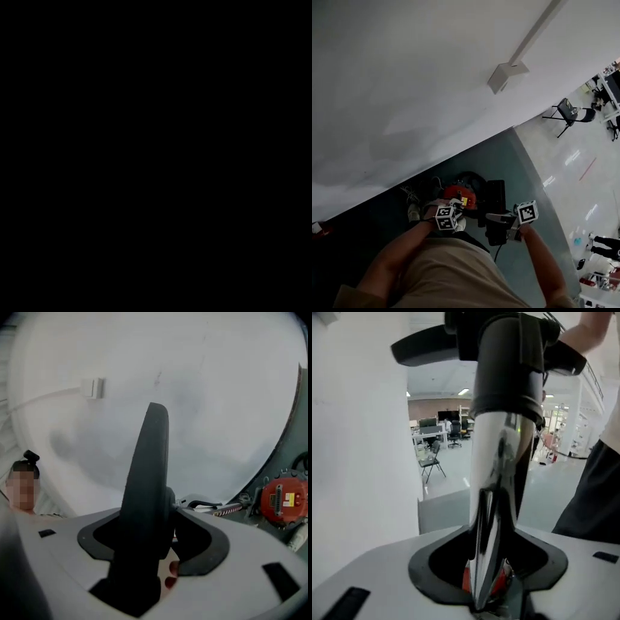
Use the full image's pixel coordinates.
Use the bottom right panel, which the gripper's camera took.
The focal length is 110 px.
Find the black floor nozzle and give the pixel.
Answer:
[424,346]

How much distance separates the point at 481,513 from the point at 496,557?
51mm

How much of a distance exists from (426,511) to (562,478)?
2.670m

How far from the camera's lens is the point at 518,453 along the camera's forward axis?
6.0cm

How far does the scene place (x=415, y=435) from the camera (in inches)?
146.19

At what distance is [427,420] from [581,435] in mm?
6072

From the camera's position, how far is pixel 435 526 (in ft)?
3.355

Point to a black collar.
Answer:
(507, 369)

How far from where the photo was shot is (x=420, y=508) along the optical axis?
1.276m

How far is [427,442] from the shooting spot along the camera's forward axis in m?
4.614

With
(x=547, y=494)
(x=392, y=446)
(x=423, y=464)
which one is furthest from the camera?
(x=423, y=464)

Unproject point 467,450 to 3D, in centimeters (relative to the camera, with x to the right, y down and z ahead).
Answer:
(6.2, -63.2, 424.1)

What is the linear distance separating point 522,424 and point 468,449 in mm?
4388

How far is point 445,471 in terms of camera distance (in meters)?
2.786

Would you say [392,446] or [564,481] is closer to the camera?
[392,446]

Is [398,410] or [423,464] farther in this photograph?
[423,464]

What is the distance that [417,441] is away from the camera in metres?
4.205

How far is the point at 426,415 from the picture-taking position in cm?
588.9

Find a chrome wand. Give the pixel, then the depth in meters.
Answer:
(496, 476), 0.064 meters

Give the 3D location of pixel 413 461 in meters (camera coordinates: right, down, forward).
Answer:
(-0.932, -0.087, 1.858)
